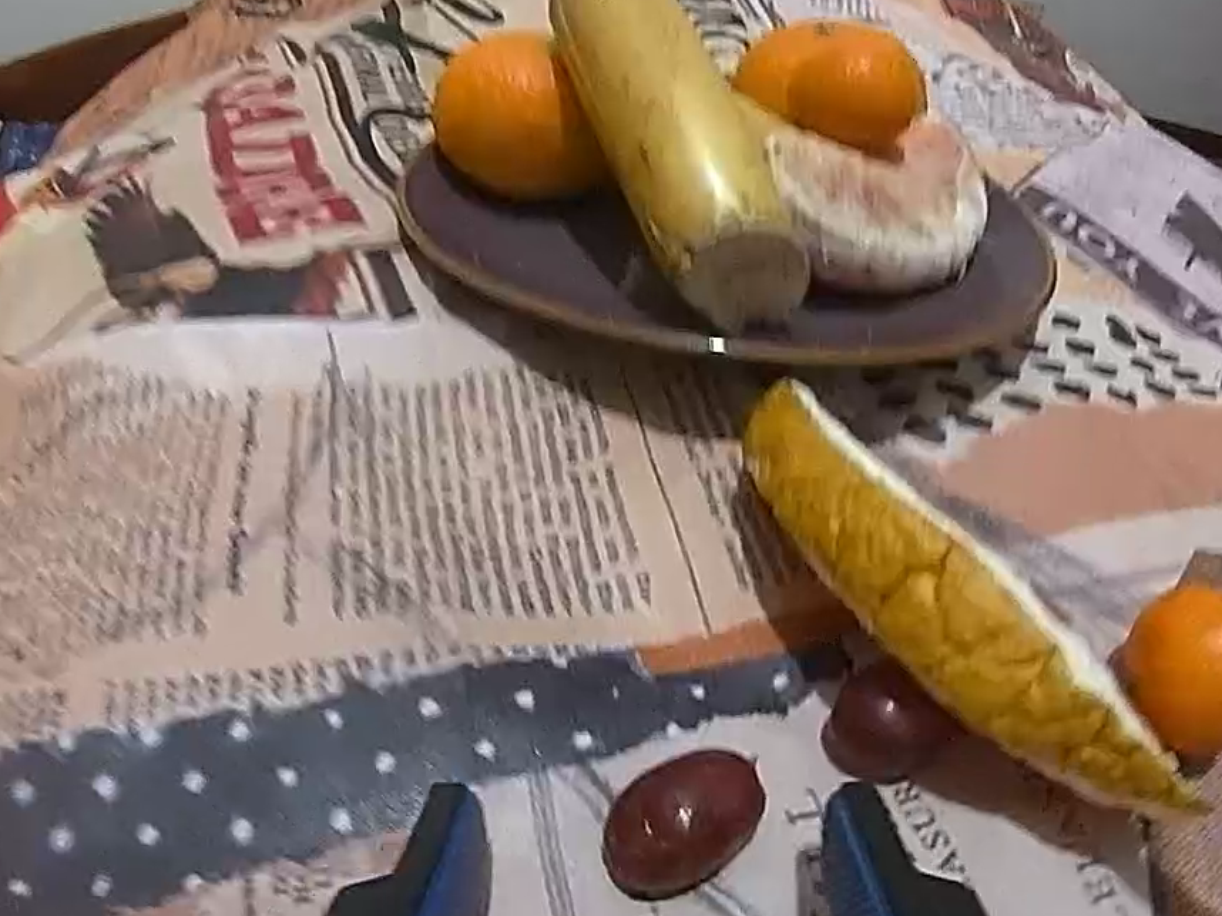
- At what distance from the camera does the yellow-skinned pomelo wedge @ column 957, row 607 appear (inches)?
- 5.1 inches or so.
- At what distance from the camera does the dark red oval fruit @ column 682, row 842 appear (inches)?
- 5.1 inches or so.
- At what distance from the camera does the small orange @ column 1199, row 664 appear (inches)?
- 5.5 inches or so.
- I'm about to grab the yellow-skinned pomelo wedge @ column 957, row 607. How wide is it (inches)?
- Close to 0.9 inches.
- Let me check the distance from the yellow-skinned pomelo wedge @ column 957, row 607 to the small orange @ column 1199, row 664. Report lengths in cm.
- It comes to 5.7 centimetres.
